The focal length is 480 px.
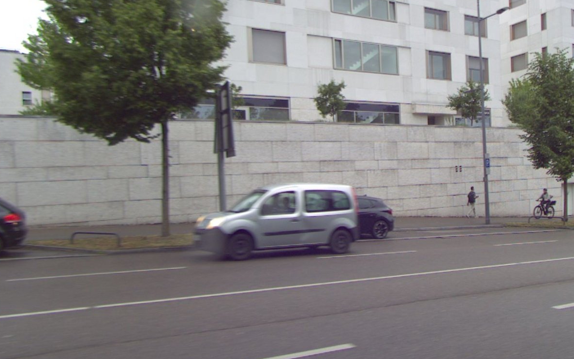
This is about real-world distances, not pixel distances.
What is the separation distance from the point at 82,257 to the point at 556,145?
67.8ft

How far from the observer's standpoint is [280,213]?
38.3ft

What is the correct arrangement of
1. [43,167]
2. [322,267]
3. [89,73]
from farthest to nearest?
[43,167] > [89,73] > [322,267]

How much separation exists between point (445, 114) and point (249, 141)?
12798 mm

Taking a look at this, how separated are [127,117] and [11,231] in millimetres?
3756

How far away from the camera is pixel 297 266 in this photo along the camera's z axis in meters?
9.43

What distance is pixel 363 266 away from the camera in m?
9.60

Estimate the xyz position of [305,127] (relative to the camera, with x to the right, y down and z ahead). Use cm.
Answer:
(96, -243, 2335)

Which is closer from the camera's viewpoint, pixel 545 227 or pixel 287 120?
pixel 545 227

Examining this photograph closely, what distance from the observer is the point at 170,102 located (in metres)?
13.2

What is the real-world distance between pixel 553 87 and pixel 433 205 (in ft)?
29.1

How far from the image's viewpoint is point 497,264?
938cm

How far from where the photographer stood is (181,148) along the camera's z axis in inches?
828

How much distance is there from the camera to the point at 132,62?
1335 cm

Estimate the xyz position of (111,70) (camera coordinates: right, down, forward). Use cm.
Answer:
(-471, -285, 1368)

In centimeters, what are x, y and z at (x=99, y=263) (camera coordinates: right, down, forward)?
(-396, 173, 1077)

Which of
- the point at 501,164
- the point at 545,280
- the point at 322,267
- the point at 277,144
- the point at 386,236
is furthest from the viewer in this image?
the point at 501,164

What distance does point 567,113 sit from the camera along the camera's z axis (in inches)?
838

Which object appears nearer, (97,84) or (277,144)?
(97,84)

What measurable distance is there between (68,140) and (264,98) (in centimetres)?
1141

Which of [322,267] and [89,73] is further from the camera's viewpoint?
[89,73]

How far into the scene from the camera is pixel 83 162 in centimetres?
1952

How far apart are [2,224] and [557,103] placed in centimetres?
2218
